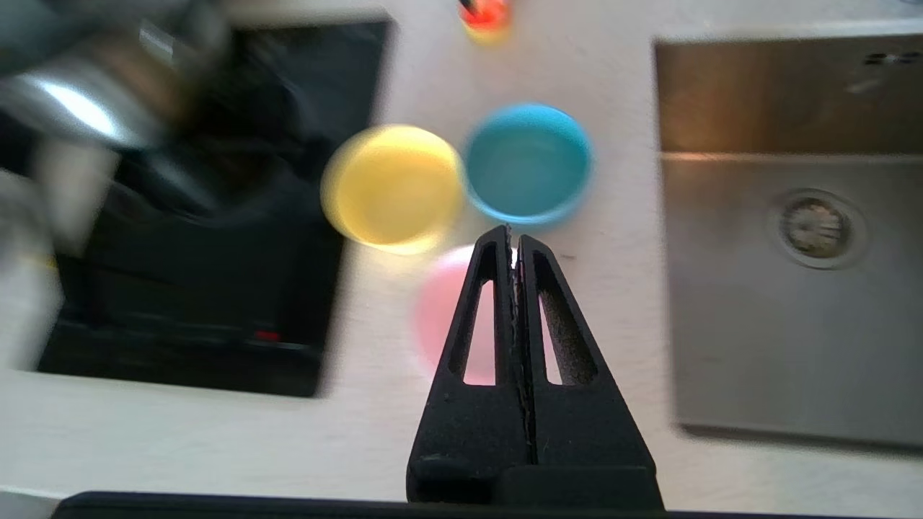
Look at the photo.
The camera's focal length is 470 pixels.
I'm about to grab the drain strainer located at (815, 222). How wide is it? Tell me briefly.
4.5 in, roughly.
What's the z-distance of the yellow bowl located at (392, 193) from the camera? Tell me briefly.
The depth is 17.7 in.
